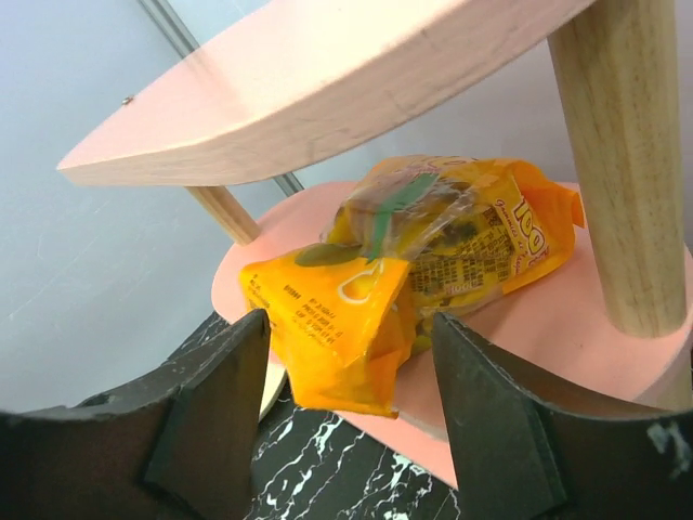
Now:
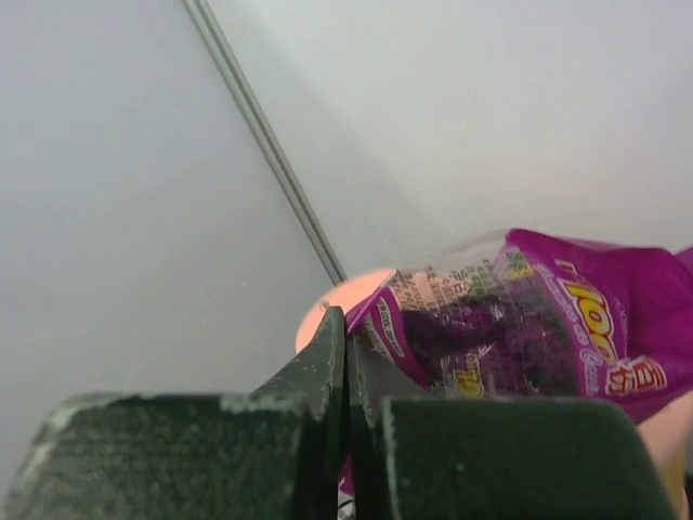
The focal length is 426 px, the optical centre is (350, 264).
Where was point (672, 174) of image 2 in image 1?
out of view
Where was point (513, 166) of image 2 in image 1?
out of view
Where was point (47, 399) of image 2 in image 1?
out of view
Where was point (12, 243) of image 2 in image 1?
out of view
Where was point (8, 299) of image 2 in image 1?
out of view
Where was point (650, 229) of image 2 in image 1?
out of view
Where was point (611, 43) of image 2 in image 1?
out of view
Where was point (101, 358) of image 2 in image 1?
out of view
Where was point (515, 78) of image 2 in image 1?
out of view
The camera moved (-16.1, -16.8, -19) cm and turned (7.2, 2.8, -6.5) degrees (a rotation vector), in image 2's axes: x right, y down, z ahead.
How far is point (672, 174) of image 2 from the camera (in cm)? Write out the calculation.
Match in image 1: out of view, so can't triangulate
Depth ≈ 35.3 cm
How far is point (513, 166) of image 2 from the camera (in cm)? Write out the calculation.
Match in image 1: out of view, so can't triangulate
Depth ≈ 46.3 cm
